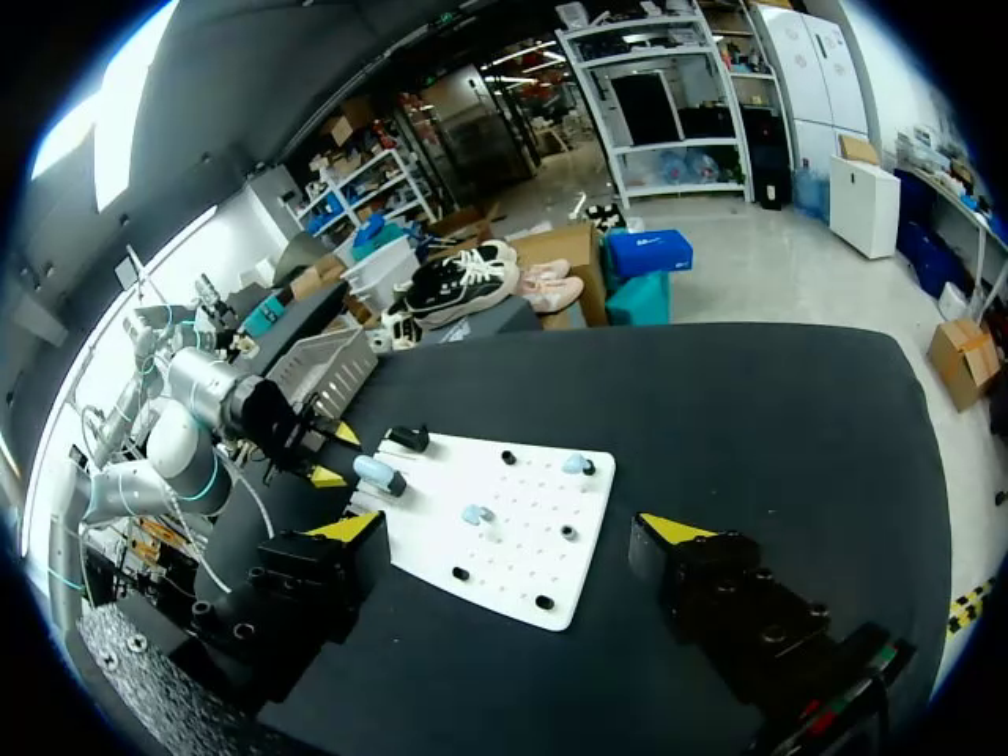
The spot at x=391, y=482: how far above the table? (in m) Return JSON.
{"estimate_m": 0.039}

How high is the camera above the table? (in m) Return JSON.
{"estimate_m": 0.265}

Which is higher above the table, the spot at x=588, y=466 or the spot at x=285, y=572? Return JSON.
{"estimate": "spot at x=285, y=572"}

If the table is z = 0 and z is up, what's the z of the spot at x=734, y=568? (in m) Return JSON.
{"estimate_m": 0.180}

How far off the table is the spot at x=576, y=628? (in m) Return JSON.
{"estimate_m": 0.000}

